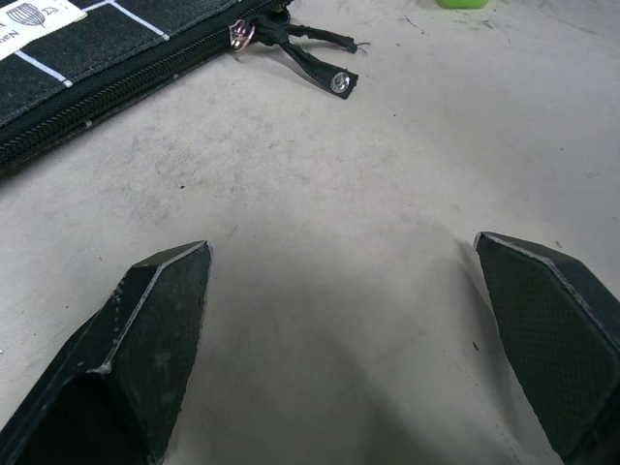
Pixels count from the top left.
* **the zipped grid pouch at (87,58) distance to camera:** 131 mm
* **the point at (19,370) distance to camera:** 86 mm
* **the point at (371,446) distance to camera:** 81 mm
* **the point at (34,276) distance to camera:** 101 mm
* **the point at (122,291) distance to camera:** 67 mm
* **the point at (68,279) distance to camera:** 101 mm
